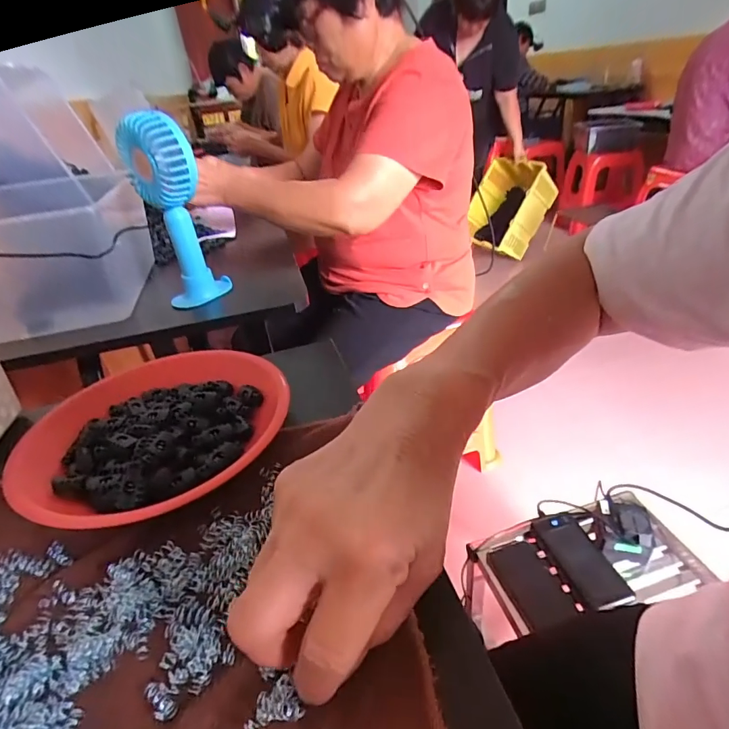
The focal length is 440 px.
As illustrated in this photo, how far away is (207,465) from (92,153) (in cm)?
92.5

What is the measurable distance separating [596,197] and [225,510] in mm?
2771

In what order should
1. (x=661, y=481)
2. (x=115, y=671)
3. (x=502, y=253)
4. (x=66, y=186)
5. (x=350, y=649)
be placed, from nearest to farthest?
(x=350, y=649)
(x=115, y=671)
(x=66, y=186)
(x=661, y=481)
(x=502, y=253)

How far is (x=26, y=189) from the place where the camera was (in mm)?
697

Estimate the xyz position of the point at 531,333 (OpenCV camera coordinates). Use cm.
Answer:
(10.8, -2.0, 28.7)

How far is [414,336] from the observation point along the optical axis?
0.935 meters

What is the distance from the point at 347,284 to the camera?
3.137ft

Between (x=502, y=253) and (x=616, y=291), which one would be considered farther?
(x=502, y=253)

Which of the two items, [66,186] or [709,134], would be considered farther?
[709,134]

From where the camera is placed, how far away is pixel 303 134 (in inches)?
60.33

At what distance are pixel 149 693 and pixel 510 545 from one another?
2.077 feet

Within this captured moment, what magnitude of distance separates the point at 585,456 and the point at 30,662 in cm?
92.2

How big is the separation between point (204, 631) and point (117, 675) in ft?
0.137

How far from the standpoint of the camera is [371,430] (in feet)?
0.713

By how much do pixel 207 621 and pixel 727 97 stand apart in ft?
7.848

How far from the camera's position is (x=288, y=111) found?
4.612 feet

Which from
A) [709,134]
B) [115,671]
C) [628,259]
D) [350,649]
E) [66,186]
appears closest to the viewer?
[350,649]

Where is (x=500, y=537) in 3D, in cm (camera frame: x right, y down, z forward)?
(22.4, 28.6, 73.1)

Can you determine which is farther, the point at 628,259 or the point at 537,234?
the point at 537,234

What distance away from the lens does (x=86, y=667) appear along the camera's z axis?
21.1 centimetres

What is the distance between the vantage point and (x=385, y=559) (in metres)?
0.169

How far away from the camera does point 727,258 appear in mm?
238

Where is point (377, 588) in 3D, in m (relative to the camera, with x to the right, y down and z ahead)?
(0.005, 0.084, 0.167)
